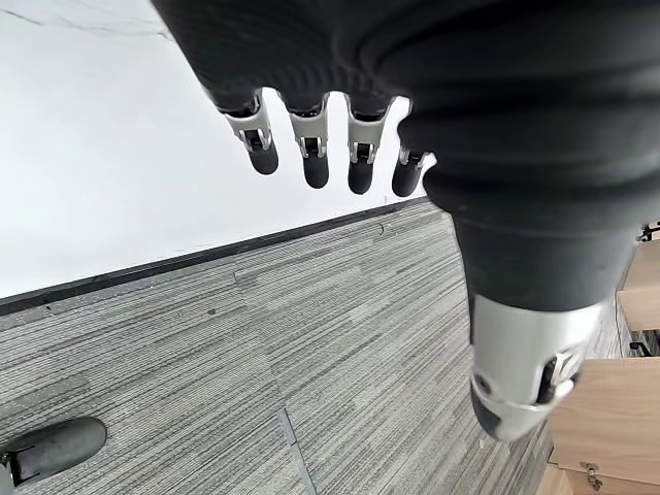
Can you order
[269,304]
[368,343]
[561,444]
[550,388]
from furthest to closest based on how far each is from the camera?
[561,444], [368,343], [269,304], [550,388]

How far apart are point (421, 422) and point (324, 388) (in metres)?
0.340

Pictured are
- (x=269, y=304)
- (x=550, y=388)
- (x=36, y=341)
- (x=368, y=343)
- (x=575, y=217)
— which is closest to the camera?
(x=575, y=217)

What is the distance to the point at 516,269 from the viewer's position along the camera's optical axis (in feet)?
0.220

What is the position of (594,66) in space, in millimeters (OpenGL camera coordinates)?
(35, 27, -43)

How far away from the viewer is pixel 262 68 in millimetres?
75

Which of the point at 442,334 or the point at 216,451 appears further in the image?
the point at 442,334

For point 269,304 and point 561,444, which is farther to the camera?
point 561,444

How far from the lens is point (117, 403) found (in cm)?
51.0

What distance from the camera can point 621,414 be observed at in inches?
43.91

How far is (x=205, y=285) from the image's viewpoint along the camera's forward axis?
643 millimetres

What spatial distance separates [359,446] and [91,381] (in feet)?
1.843

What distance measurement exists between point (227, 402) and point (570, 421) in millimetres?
1309

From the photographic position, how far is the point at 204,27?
0.066 meters

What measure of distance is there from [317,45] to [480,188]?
0.141 ft

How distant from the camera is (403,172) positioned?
0.161m

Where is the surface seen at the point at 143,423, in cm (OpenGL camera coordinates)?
(-31.4, -25.8, -52.5)

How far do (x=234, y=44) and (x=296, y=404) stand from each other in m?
0.718

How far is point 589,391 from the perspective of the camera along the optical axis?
118.7cm

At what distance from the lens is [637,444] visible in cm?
107.8

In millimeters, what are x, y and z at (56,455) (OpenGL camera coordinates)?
(-378, -257, -430)

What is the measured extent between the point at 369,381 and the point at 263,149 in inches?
30.30

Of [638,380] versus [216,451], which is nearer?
[216,451]
